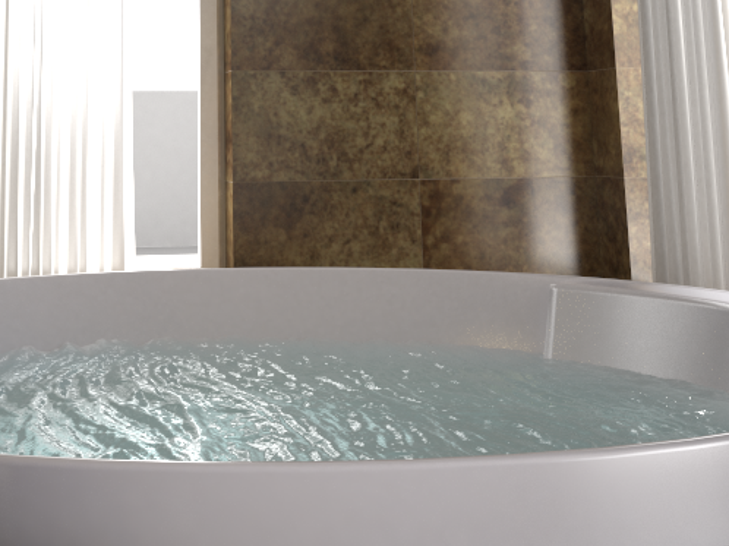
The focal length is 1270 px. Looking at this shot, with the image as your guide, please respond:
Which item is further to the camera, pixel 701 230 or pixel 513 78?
pixel 513 78

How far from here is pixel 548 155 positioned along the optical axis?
4501 mm

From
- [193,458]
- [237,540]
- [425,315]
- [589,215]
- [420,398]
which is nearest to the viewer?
[237,540]

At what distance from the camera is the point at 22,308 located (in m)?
2.60

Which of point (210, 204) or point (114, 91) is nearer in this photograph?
point (114, 91)

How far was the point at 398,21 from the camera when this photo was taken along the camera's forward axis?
14.1 feet

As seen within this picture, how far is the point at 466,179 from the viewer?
4.42 meters

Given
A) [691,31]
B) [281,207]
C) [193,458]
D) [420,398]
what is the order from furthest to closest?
[281,207] > [691,31] > [420,398] > [193,458]

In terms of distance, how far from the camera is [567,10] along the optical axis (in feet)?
14.7

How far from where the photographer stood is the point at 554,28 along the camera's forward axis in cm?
448

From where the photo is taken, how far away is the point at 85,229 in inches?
158

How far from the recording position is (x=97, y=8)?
13.1 feet

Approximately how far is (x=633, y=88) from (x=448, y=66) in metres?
0.61

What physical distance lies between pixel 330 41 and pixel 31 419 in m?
2.56

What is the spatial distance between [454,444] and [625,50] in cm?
279

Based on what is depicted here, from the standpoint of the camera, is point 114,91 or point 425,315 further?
point 114,91

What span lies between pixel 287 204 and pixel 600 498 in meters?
3.12

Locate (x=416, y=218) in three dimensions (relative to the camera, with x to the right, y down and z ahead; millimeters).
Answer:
(173, -178, 4376)

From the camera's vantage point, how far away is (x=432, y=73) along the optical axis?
14.3 feet

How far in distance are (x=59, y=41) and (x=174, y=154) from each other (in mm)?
2752

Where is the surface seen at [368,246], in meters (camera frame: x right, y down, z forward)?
(0.01, -0.09, 4.34)

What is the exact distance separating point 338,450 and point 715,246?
2.33m

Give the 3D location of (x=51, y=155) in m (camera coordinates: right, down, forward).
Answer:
(-0.97, -0.34, 3.96)
